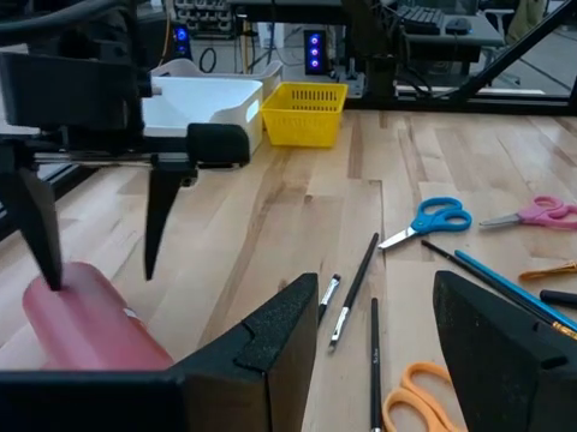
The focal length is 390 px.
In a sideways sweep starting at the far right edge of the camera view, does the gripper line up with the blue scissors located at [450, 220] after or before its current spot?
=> before
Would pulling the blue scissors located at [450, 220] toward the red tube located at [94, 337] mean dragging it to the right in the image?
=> no
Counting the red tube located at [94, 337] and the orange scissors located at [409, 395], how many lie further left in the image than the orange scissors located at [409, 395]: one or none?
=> one
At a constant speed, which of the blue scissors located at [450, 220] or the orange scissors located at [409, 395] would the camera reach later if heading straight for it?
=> the blue scissors
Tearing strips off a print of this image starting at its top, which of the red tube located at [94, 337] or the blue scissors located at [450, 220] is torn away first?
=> the blue scissors
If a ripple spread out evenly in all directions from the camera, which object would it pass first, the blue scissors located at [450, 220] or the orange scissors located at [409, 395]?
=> the orange scissors
